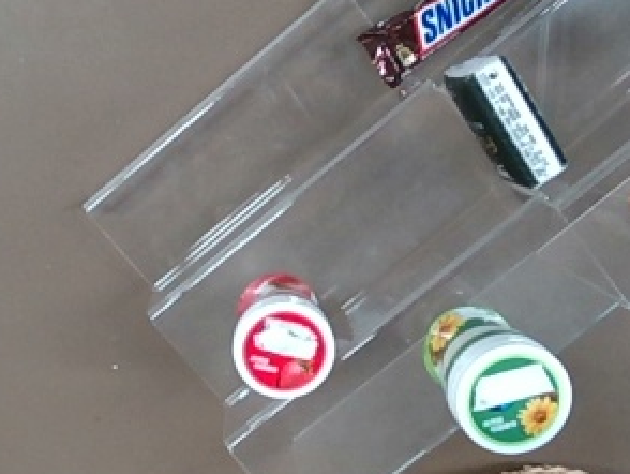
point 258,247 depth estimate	0.580 meters
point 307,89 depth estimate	0.576 meters
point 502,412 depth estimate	0.388 meters
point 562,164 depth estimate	0.456 meters
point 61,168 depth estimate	0.569 meters
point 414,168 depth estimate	0.596 meters
